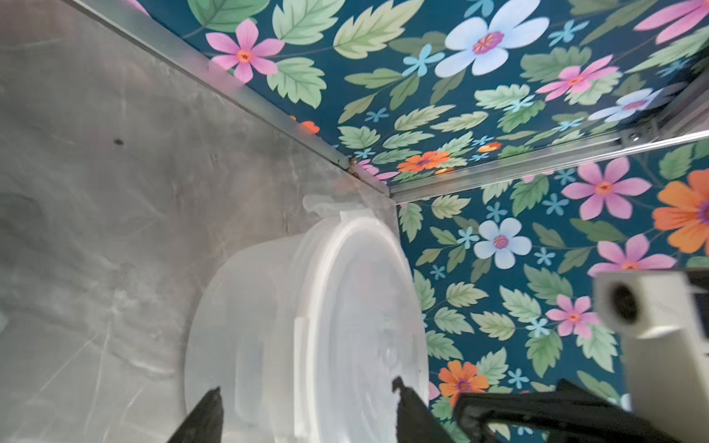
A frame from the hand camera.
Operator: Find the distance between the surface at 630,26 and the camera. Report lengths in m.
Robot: 0.303 m
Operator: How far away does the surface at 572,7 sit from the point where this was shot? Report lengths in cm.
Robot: 26.8 cm
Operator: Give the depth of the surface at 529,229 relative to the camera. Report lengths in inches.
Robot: 23.3 in
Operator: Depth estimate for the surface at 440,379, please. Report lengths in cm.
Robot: 62.5 cm
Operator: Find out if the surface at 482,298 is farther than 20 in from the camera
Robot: yes
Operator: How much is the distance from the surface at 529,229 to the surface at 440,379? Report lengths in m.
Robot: 0.318 m
